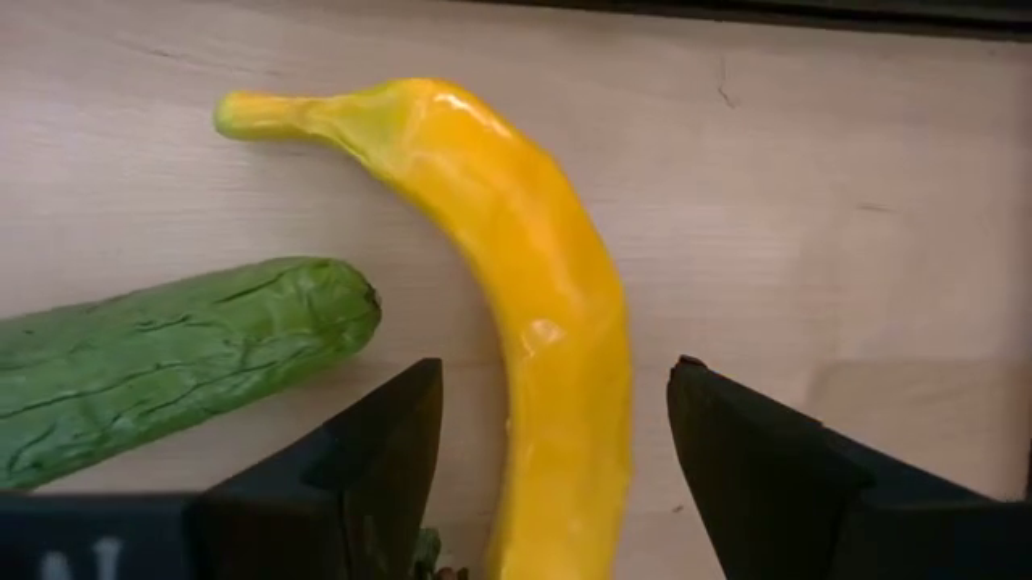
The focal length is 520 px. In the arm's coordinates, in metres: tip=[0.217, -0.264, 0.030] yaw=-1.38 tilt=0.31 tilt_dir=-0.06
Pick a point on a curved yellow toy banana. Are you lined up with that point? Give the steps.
Curved yellow toy banana: at (524, 306)
Where the gripper would land: (563, 376)
Gap right in the image: about -0.008 m
Gap up in the image: about 0.015 m
Image right, in the arm's axes = (cos(yaw), sin(yaw)) = (cos(-1.38), sin(-1.38)) = (0.190, -0.982)
Image up, in the arm's axes = (-sin(yaw), cos(yaw)) = (0.982, 0.190)
Move = gap right * image right + gap up * image up = -0.008 * (0.190, -0.982) + 0.015 * (0.982, 0.190) = (0.013, 0.011) m
New position = tip + move = (0.217, -0.264) + (0.013, 0.011) = (0.230, -0.253) m
Distance to move = sqrt(0.013^2 + 0.011^2) = 0.017 m
Lined up (within 0.02 m)? 0.017 < 0.02, so yes
